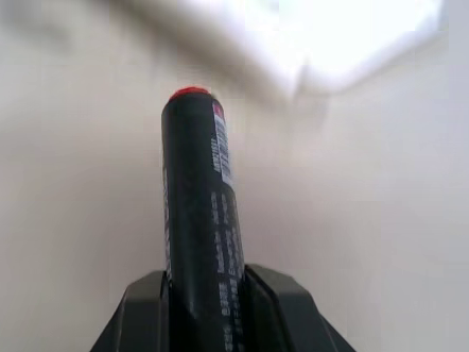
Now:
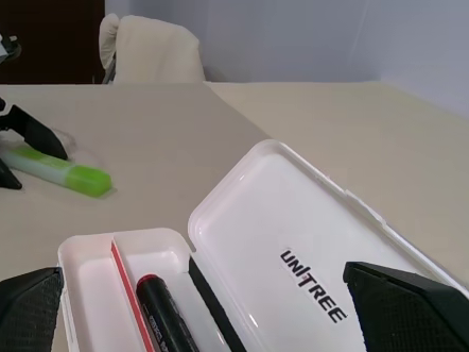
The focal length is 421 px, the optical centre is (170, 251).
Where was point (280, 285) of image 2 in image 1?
out of view
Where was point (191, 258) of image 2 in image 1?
out of view
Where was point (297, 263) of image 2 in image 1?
out of view
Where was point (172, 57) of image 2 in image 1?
out of view
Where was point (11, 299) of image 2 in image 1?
on the gripper
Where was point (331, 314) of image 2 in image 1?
out of view
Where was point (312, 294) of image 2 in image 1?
out of view
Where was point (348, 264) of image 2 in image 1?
on the gripper
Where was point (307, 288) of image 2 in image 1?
out of view
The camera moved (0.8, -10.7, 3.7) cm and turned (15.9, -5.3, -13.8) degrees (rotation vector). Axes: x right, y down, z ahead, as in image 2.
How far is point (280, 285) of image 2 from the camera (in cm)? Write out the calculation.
In image 1: out of view, so can't triangulate
Depth by eye ≈ 24.9 cm
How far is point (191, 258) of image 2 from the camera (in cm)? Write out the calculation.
In image 1: out of view, so can't triangulate
Depth by eye ≈ 29.1 cm
